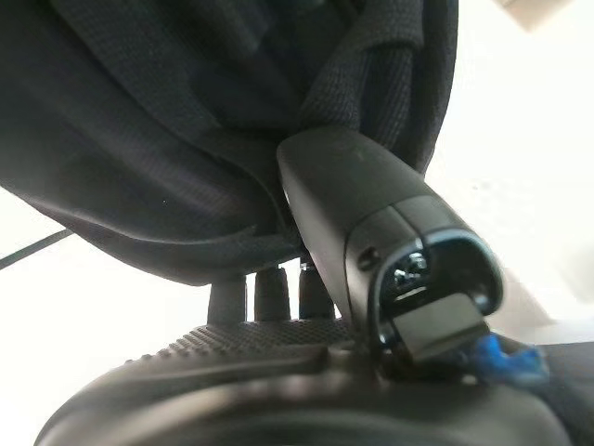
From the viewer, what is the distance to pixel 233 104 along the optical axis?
0.334 ft
